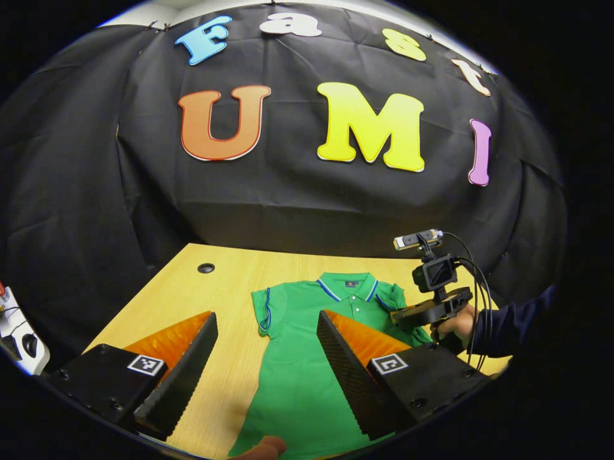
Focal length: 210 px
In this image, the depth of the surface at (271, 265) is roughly 23.2 in.
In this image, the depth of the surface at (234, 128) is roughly 20.4 in.
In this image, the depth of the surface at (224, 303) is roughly 16.3 in.
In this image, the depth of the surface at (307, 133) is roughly 21.1 in.
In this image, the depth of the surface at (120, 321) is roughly 10.3 in.
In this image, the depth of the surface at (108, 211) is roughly 17.4 in.
